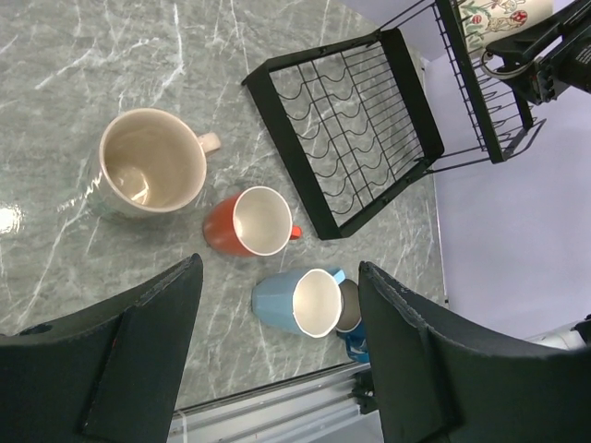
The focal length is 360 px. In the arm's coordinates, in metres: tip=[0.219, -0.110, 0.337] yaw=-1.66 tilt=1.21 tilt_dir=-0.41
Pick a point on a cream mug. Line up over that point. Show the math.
Cream mug: pixel (149, 166)
Going straight down, the gripper lands at: (100, 286)
Gap right in the picture ≈ 0.030 m
Gap up in the picture ≈ 0.138 m
Picture right, in the arm's axes = (cos(yaw), sin(yaw)) = (cos(-1.66), sin(-1.66)) = (-0.089, -0.996)
Picture up, in the arm's axes = (-sin(yaw), cos(yaw)) = (0.996, -0.089)
Move = gap right × picture right + gap up × picture up = 0.030 × (-0.089, -0.996) + 0.138 × (0.996, -0.089) = (0.135, -0.042) m
Target = tip + move = (0.219, -0.110) + (0.135, -0.042) = (0.354, -0.152) m
Length of the move = √(0.135² + (-0.042)²) = 0.141 m
Lined up already (within 0.02 m)? 0.141 ≥ 0.02, so no
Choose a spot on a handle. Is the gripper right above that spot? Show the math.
Handle: pixel (296, 231)
Going straight down, the gripper lands at: (100, 286)
Gap right in the picture ≈ 0.207 m
Gap up in the picture ≈ 0.077 m
Picture right, in the arm's axes = (cos(yaw), sin(yaw)) = (cos(-1.66), sin(-1.66)) = (-0.089, -0.996)
Picture up, in the arm's axes = (-sin(yaw), cos(yaw)) = (0.996, -0.089)
Move = gap right × picture right + gap up × picture up = 0.207 × (-0.089, -0.996) + 0.077 × (0.996, -0.089) = (0.058, -0.213) m
Target = tip + move = (0.219, -0.110) + (0.058, -0.213) = (0.277, -0.323) m
Length of the move = √(0.058² + (-0.213)²) = 0.221 m
Lined up (within 0.02 m)? 0.221 ≥ 0.02, so no
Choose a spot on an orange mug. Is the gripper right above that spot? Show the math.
Orange mug: pixel (251, 223)
Going straight down, the gripper lands at: (100, 286)
Gap right in the picture ≈ 0.171 m
Gap up in the picture ≈ 0.091 m
Picture right, in the arm's axes = (cos(yaw), sin(yaw)) = (cos(-1.66), sin(-1.66)) = (-0.089, -0.996)
Picture up, in the arm's axes = (-sin(yaw), cos(yaw)) = (0.996, -0.089)
Move = gap right × picture right + gap up × picture up = 0.171 × (-0.089, -0.996) + 0.091 × (0.996, -0.089) = (0.075, -0.178) m
Target = tip + move = (0.219, -0.110) + (0.075, -0.178) = (0.294, -0.288) m
Length of the move = √(0.075² + (-0.178)²) = 0.193 m
Lined up (within 0.02 m)? 0.193 ≥ 0.02, so no
